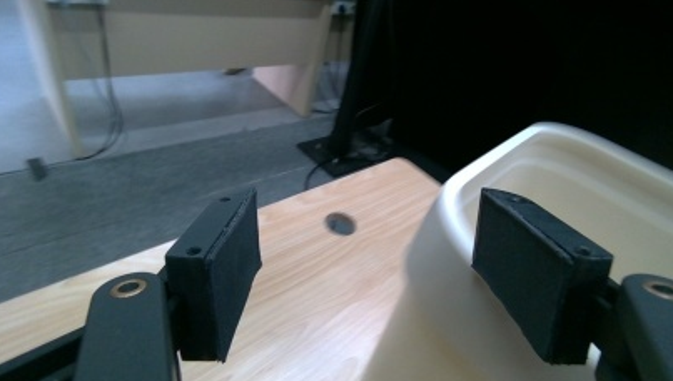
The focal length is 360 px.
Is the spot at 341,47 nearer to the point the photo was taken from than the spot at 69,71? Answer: No.
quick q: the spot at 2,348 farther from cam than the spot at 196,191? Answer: No.
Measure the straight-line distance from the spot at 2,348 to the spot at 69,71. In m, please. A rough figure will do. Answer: 1.3
